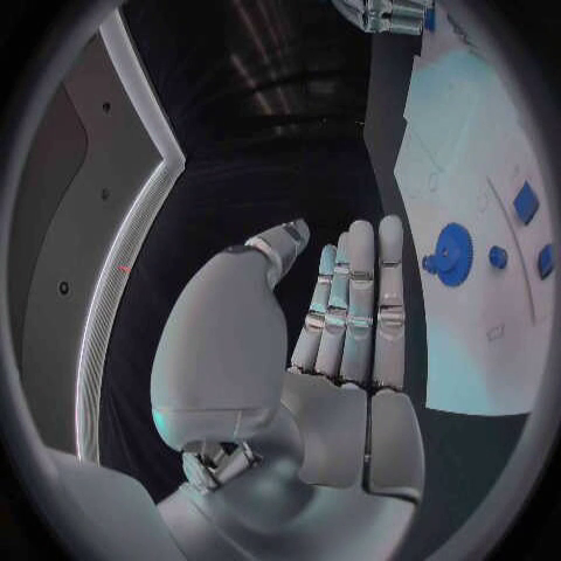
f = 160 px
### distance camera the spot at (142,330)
552 millimetres or so.

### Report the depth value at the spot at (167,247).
The depth is 714 millimetres.

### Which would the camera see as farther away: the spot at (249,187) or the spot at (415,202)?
The spot at (249,187) is more distant.

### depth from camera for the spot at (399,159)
Roughly 286 millimetres from the viewpoint.

